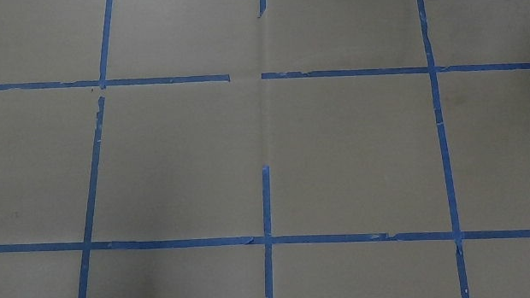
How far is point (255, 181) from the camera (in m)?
0.823
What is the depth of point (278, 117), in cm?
85.6
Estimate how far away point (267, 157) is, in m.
0.833
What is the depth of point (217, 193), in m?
0.814
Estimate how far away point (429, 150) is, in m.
0.825
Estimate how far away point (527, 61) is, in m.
0.869
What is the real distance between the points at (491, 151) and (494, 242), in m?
0.124
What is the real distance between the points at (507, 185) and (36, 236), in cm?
63.5
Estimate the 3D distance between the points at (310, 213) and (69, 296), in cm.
33.1
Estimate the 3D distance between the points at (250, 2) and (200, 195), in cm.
31.6
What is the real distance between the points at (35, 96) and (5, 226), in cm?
19.6
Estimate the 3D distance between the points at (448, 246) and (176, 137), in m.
0.393
